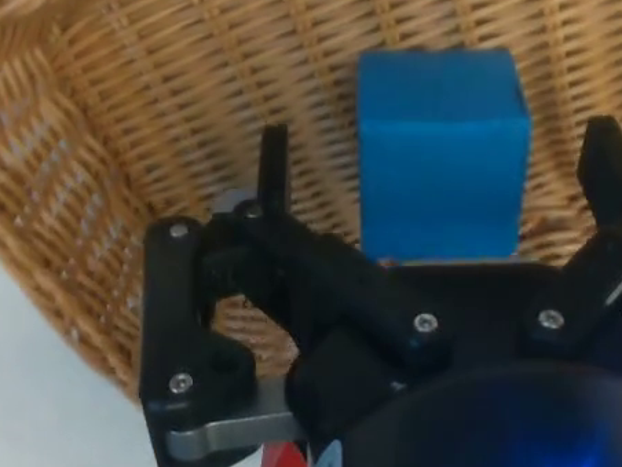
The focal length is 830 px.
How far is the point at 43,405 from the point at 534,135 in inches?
11.00

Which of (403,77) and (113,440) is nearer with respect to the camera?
(403,77)

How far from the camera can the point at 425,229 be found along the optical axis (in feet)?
0.826

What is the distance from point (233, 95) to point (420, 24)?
6.9 cm

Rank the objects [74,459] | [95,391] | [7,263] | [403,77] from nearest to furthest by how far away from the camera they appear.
[403,77] < [7,263] < [95,391] < [74,459]

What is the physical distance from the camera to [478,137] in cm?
23.1

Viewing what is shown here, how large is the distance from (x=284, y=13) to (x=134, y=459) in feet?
0.896

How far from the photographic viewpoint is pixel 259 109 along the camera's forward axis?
0.974 ft

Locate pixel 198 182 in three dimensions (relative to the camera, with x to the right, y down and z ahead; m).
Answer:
(-0.042, -0.019, 0.318)

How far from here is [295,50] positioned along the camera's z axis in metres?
0.284

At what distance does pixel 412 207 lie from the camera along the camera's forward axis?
0.247 m

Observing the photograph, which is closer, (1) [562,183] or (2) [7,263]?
(2) [7,263]

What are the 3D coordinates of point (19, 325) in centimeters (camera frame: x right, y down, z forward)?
(-13.5, 4.3, 39.4)

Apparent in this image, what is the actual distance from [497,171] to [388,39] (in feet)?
0.225

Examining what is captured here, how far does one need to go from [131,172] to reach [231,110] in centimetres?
4.8

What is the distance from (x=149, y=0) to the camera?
27.7 centimetres

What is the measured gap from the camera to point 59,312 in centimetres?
30.2

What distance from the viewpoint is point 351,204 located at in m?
0.319

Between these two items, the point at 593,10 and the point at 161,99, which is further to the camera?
the point at 161,99

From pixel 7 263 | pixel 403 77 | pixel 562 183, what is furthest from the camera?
pixel 562 183

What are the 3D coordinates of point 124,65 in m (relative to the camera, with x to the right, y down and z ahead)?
(-0.064, -0.057, 0.292)

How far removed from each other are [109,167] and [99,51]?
4.4 centimetres

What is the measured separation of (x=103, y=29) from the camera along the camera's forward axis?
0.933 ft
